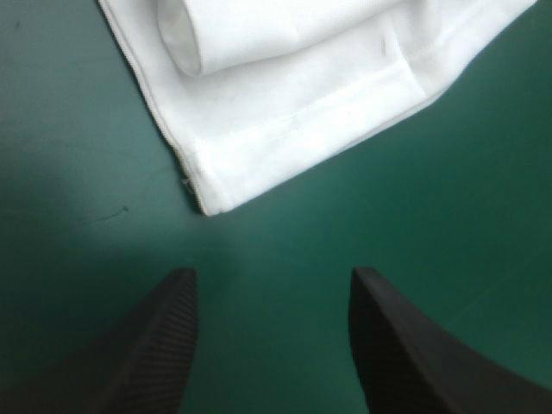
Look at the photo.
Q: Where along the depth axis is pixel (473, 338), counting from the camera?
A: Approximately 21.9 cm.
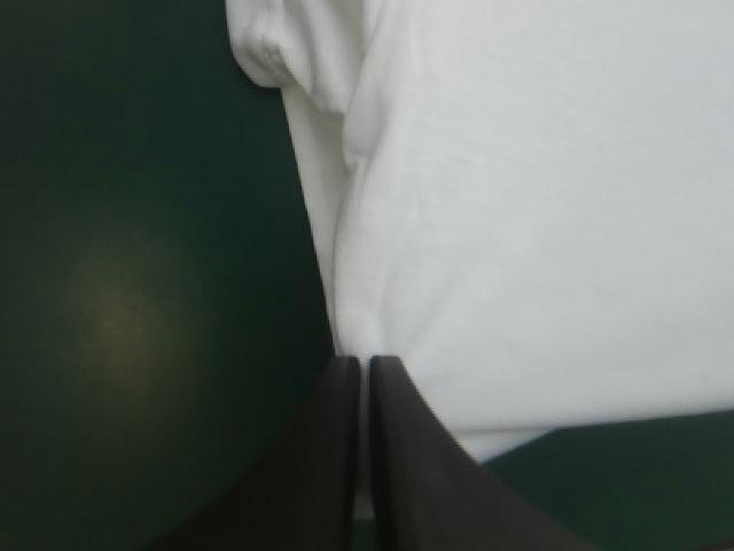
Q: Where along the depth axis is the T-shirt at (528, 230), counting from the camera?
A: Approximately 17.9 cm.
